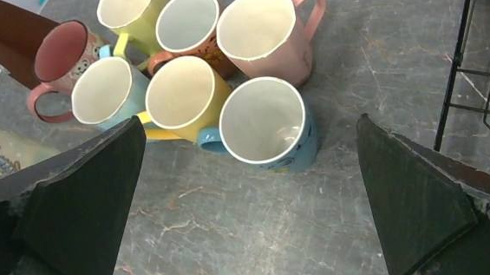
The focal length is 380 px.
Operator: Compared with panning right, does panning the camera left carry more or less chance of the yellow handle at (123,38) blocking the middle of the view?
Robot: more
Operator: Turned upside down, would this picture show the light blue handle at (210,142) on the gripper's right?
Robot: yes
Operator: If this photo were printed on clear film and viewed from the back, would the light blue handle at (210,142) be on the left or right of the yellow handle at (123,38)?
Robot: left
